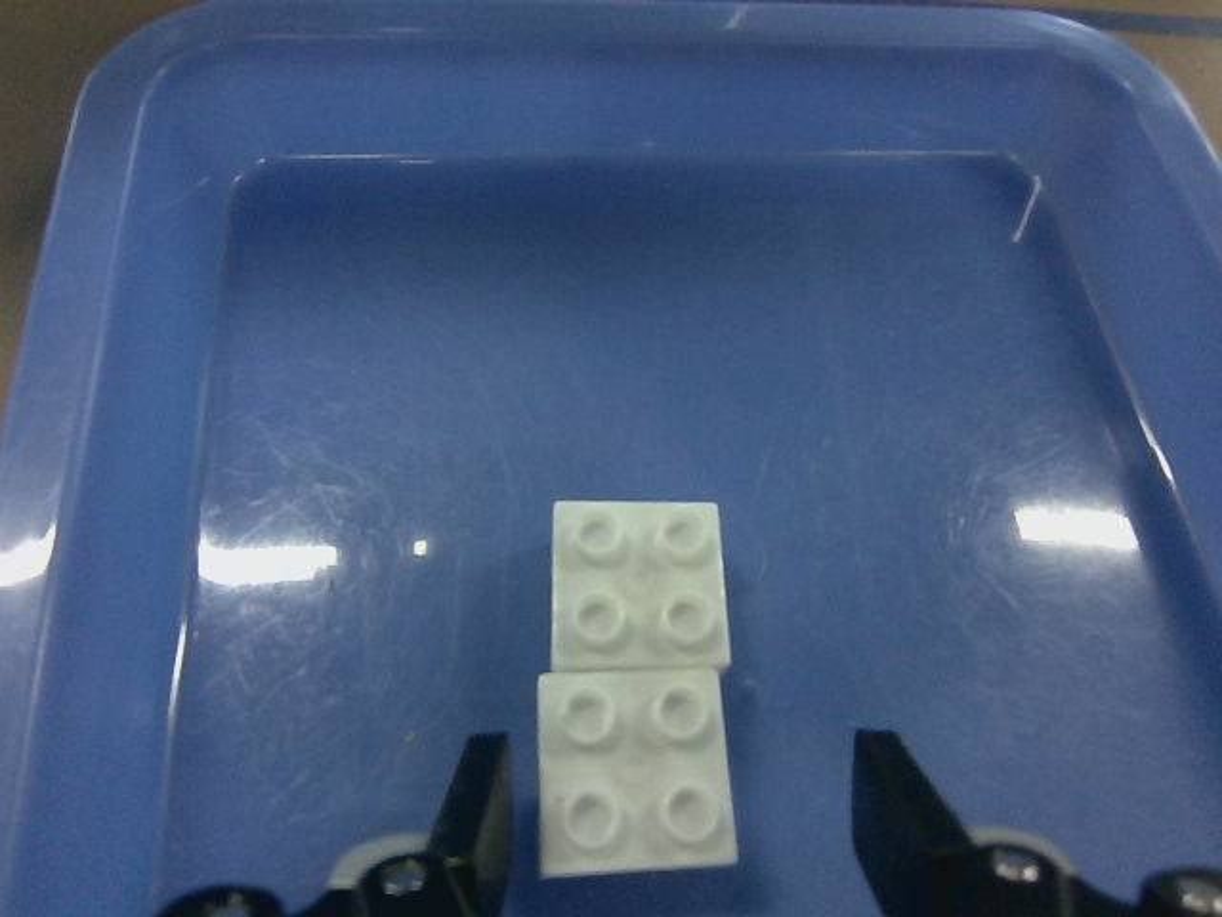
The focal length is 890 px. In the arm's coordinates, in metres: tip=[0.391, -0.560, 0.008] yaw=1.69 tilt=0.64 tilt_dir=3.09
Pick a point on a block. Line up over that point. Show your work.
Block: pixel (634, 772)
Going straight down, the gripper lands at: (680, 778)
Error right in the image ≈ -0.009 m
Error up in the image ≈ -0.001 m
Image right, in the arm's axes = (cos(yaw), sin(yaw)) = (cos(1.69), sin(1.69)) = (-0.119, 0.993)
Image up, in the arm's axes = (-sin(yaw), cos(yaw)) = (-0.993, -0.119)
Move = error right × image right + error up × image up = -0.009 × (-0.119, 0.993) + (-0.001) × (-0.993, -0.119) = (0.002, -0.009) m
Goal = tip + move = (0.391, -0.560) + (0.002, -0.009) = (0.393, -0.569) m
Length of the move = √(0.002² + (-0.009)²) = 0.009 m
Lined up already (within 0.02 m)? 0.009 < 0.02, so yes
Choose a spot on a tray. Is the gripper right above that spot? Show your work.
Tray: pixel (401, 277)
Going straight down, the gripper lands at: (680, 778)
Error right in the image ≈ -0.062 m
Error up in the image ≈ 0.115 m
Image right, in the arm's axes = (cos(yaw), sin(yaw)) = (cos(1.69), sin(1.69)) = (-0.119, 0.993)
Image up, in the arm's axes = (-sin(yaw), cos(yaw)) = (-0.993, -0.119)
Move = error right × image right + error up × image up = -0.062 × (-0.119, 0.993) + 0.115 × (-0.993, -0.119) = (-0.107, -0.075) m
Goal = tip + move = (0.391, -0.560) + (-0.107, -0.075) = (0.284, -0.635) m
Length of the move = √((-0.107)² + (-0.075)²) = 0.131 m
Lined up (within 0.02 m)? 0.131 ≥ 0.02, so no
